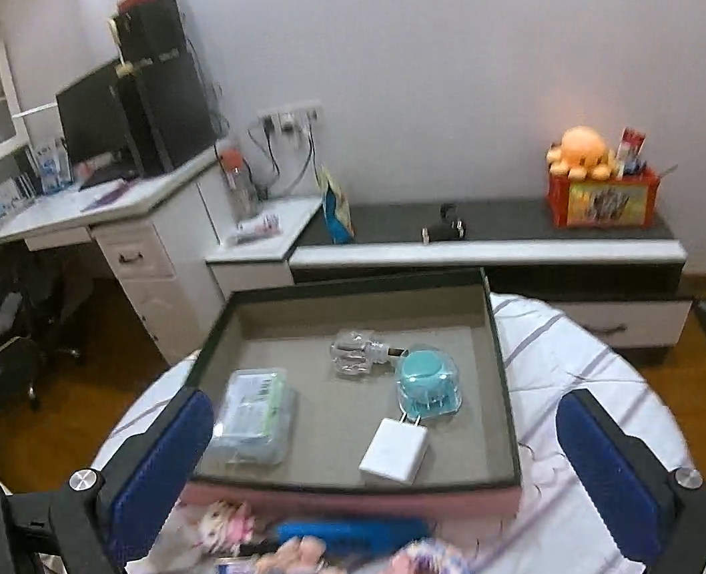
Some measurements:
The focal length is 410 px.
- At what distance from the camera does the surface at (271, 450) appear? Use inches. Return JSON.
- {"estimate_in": 12.4}
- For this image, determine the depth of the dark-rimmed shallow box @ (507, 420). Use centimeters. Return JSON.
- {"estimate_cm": 27.2}
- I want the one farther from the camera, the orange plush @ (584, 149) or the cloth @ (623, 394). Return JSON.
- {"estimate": "orange plush"}
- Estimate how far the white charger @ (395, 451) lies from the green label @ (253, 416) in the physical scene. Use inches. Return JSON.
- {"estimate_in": 4.9}
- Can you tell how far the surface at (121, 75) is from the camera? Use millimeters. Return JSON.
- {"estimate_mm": 1012}
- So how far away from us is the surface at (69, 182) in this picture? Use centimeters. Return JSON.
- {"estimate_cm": 173.3}
